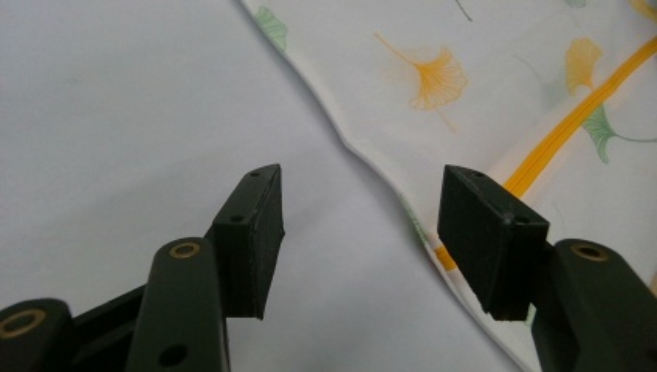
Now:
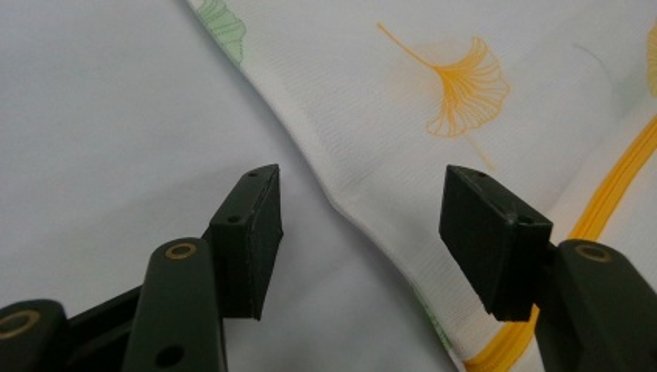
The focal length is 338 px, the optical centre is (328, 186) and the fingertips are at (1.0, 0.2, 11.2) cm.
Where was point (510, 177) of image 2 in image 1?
[467, 137]
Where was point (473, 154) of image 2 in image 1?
[441, 121]
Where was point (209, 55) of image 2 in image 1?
[261, 45]
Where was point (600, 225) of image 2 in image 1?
[531, 179]
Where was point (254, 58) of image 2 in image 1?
[293, 48]
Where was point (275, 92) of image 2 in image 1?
[306, 71]
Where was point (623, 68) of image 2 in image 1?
[549, 75]
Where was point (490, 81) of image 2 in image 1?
[454, 76]
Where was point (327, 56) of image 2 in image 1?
[341, 51]
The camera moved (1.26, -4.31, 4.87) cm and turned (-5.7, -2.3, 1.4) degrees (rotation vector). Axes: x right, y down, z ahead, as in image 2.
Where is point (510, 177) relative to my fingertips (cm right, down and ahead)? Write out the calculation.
Match in image 1: (467, 137)
Lens distortion: small
With the camera's turn undone = (467, 137) rotated by (5.7, 2.3, -1.4) degrees = (484, 97)
Disparity in y = 97 − 177 = -80 px
Pixels from centre = 97 − 186 = -89 px
Depth = (focal length × move down − pixels from centre × move ahead) / disparity = (338 × (-4.31) − (-89) × 4.87) / (-80) = (-1456.78 − (-433.43)) / (-80) = -1023.35 / (-80) = 12.8 cm
Right of the camera = (x − centre x) × depth / focal length = (510 − 328) × 12.8 / 338 = 6.9 cm
Down from the camera = (y − centre y) × depth / focal length = (177 − 186) × 12.8 / 338 = -0.3 cm
Offset = (right, down, depth) − fingertips = (6.9, -0.3, 12.8) − (1.0, 0.2, 11.2) = (5.9, -0.5, 1.6) cm
Between the fingers? no
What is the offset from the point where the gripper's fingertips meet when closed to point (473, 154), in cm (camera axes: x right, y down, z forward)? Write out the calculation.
Match in image 1: (441, 121)
Lens distortion: small
With the camera's turn undone = (441, 121) rotated by (5.7, 2.3, -1.4) degrees = (457, 81)
Disparity in y = 81 − 154 = -73 px
Pixels from centre = 81 − 186 = -105 px
Depth = (focal length × move down − pixels from centre × move ahead) / disparity = (338 × (-4.31) − (-105) × 4.87) / (-73) = (-1456.78 − (-511.35)) / (-73) = -945.43 / (-73) = 13.0 cm
Right of the camera = (x − centre x) × depth / focal length = (473 − 328) × 13.0 / 338 = 5.6 cm
Down from the camera = (y − centre y) × depth / focal length = (154 − 186) × 13.0 / 338 = -1.2 cm
Offset = (right, down, depth) − fingertips = (5.6, -1.2, 13.0) − (1.0, 0.2, 11.2) = (4.6, -1.4, 1.8) cm
Between the fingers? no
